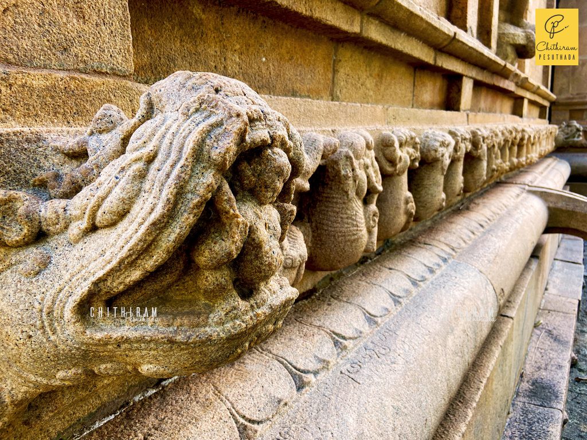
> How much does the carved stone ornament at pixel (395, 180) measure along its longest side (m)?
Approx. 0.30 metres.
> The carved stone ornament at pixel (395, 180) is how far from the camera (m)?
Approx. 1.82 metres.
